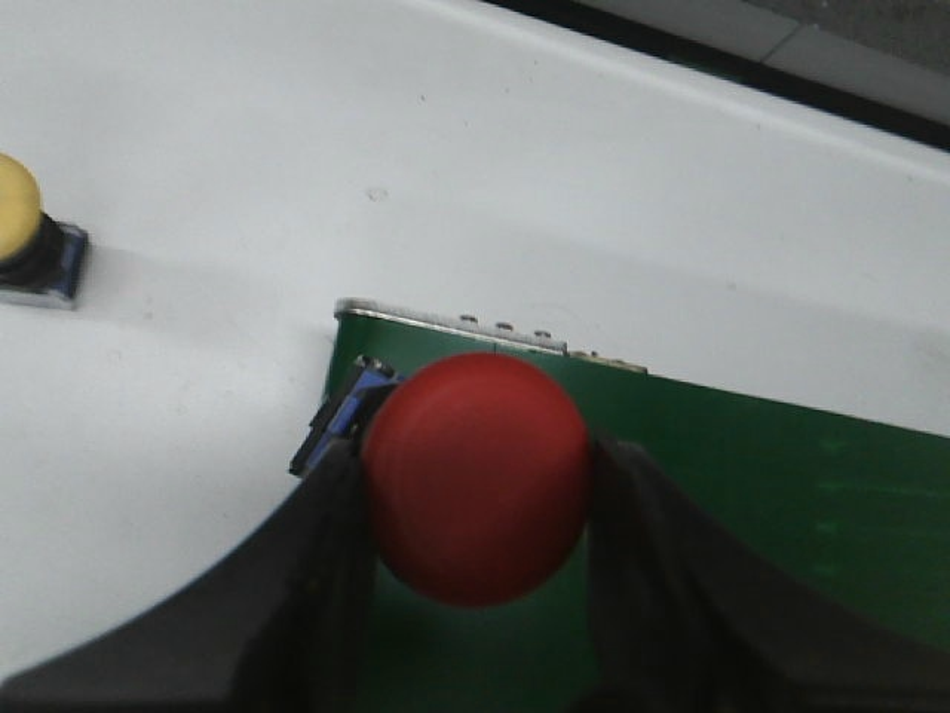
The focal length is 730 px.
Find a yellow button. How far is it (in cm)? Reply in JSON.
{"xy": [21, 207], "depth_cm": 22.5}
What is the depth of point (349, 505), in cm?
10.3
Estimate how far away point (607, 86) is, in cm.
37.5
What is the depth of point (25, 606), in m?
0.260
